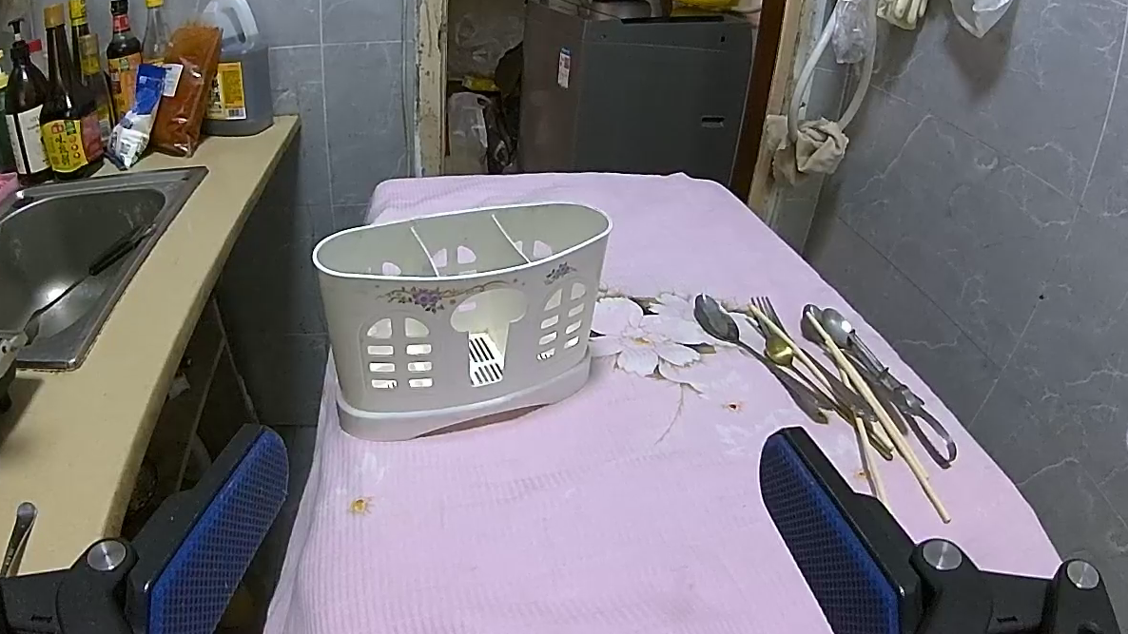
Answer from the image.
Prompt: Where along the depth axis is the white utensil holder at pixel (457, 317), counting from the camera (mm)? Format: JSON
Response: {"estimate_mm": 335}

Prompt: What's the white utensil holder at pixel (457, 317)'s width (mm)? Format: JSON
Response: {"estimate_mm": 174}

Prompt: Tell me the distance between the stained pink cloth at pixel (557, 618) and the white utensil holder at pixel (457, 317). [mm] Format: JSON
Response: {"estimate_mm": 178}

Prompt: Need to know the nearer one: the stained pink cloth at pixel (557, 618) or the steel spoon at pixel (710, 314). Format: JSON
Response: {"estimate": "stained pink cloth"}

